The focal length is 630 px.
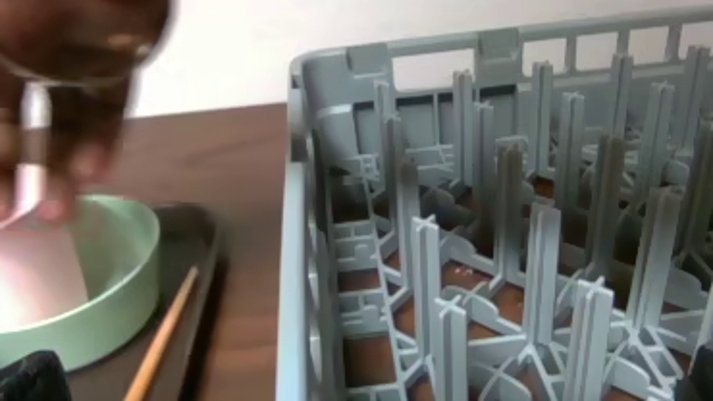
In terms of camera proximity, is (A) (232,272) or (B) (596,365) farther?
(A) (232,272)

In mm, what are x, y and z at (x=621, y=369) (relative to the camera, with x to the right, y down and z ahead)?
(124, 79, 293)

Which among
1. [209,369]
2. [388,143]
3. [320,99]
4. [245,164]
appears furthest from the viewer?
[245,164]

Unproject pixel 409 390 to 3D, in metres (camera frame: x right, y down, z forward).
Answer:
(0.025, 0.091, 0.303)

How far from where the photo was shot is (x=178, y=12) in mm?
570

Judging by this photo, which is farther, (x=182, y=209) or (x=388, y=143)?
(x=182, y=209)

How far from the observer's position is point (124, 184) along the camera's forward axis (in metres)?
0.54

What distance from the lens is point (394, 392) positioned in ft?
0.98

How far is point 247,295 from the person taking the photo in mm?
392

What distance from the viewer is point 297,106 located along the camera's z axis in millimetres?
380

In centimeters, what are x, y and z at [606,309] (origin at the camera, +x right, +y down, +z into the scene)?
(9.3, 4.1, 23.4)

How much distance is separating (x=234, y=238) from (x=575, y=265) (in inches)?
9.06

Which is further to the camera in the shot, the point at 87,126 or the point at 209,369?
the point at 209,369

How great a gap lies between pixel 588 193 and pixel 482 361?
0.594 ft

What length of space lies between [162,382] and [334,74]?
0.787 feet

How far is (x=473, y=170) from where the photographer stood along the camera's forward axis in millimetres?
413

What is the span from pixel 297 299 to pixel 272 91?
0.41 meters

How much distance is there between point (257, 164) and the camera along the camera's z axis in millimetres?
546

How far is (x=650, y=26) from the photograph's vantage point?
444mm

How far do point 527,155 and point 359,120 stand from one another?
5.03 inches

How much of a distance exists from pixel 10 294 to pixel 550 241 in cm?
27.2

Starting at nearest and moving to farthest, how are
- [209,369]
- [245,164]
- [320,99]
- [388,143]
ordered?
[209,369]
[388,143]
[320,99]
[245,164]

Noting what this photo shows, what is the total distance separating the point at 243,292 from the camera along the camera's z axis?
396 mm
